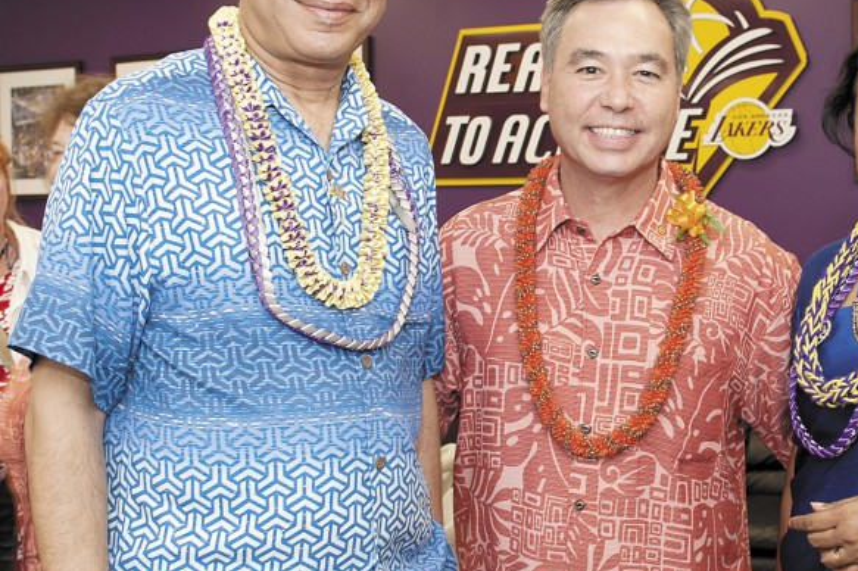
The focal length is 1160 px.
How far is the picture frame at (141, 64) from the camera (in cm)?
646.9
